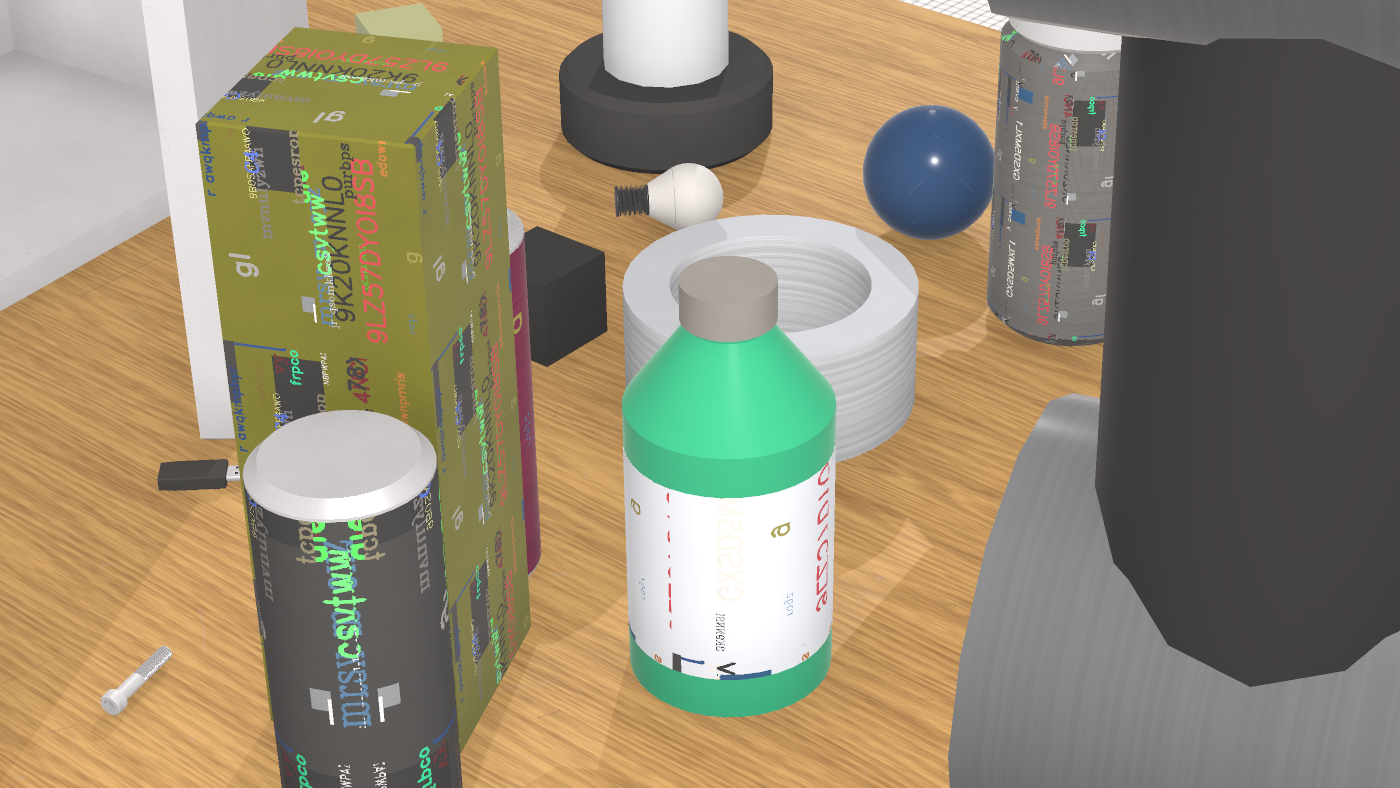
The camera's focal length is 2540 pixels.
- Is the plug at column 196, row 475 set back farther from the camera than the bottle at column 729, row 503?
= Yes.
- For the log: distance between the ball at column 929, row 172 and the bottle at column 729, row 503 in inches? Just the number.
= 12.5
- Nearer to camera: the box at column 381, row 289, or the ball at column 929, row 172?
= box
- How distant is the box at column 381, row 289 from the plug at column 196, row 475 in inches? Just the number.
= 9.4
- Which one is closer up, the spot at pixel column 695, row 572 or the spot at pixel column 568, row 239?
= spot at pixel column 695, row 572
